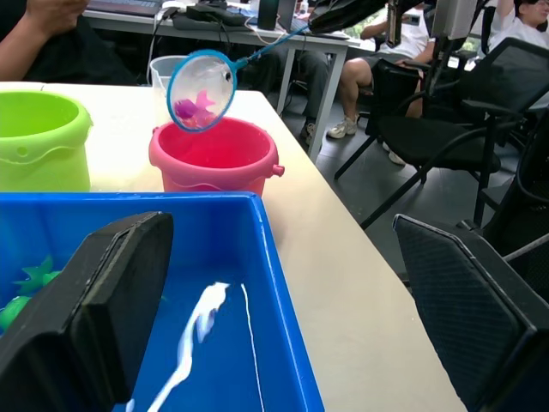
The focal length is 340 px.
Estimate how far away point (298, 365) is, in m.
0.149
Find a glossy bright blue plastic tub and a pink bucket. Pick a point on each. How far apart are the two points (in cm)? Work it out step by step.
Glossy bright blue plastic tub: at (224, 244), depth: about 25.6 cm
Pink bucket: at (249, 156), depth: about 33.6 cm
Difference across the image: about 7.9 cm
Depth difference = 33.6 - 25.6 = 8.0 cm
Total distance = sqrt(difference across the image^2 + depth difference^2) = sqrt(7.9^2 + 8.0^2) = 11.2 cm
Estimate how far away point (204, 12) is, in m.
0.999
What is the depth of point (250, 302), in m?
0.237
